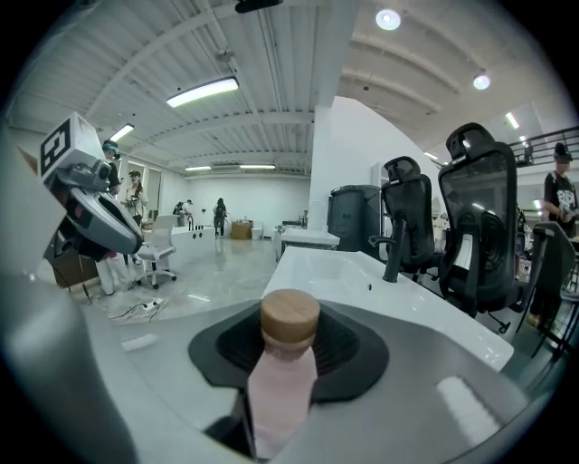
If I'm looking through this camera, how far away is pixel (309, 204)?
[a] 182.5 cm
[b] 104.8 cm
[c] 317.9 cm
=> a
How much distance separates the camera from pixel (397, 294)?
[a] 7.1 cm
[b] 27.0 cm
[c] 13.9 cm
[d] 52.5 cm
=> b
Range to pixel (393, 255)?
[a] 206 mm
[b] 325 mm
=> b
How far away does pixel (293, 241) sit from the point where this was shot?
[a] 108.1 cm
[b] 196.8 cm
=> a
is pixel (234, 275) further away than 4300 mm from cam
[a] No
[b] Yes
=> a
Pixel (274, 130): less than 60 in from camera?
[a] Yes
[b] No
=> b
